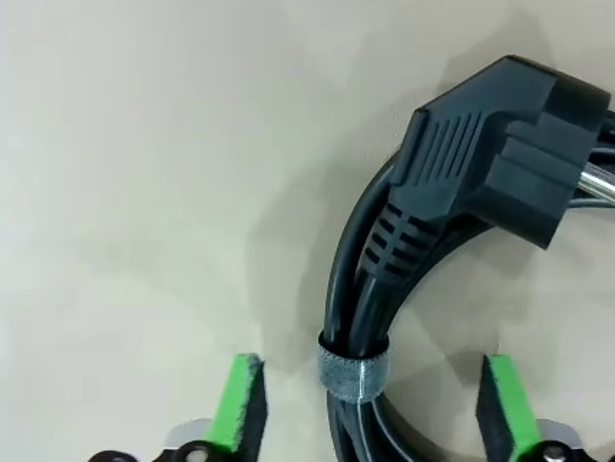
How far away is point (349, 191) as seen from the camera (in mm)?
137

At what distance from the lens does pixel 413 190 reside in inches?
4.37

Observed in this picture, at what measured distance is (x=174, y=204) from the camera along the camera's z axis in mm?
149

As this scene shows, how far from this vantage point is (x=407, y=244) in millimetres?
118

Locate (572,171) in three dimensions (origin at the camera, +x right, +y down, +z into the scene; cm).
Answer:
(5.6, -1.3, 10.0)

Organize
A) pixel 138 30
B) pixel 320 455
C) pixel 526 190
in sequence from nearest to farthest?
pixel 526 190 < pixel 138 30 < pixel 320 455

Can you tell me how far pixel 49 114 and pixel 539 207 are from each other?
14.3cm

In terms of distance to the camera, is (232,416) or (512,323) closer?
(232,416)

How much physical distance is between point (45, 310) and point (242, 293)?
0.083 metres

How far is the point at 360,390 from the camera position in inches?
5.33

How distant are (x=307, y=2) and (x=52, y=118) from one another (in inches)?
3.43

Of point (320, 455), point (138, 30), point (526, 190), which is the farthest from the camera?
point (320, 455)

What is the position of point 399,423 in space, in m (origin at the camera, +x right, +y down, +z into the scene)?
(0.029, 0.063, 0.160)

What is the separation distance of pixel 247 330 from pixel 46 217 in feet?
0.258

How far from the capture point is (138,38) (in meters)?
0.134

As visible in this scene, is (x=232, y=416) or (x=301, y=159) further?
(x=301, y=159)

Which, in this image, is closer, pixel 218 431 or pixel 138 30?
pixel 218 431

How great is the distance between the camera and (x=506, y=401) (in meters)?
0.114

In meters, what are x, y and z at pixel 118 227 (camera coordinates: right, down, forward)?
(-0.060, -0.001, 0.156)

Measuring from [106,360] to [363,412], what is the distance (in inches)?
3.82

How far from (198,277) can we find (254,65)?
0.215ft

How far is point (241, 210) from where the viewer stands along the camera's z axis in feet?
0.477

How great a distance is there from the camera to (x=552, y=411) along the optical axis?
0.483 ft
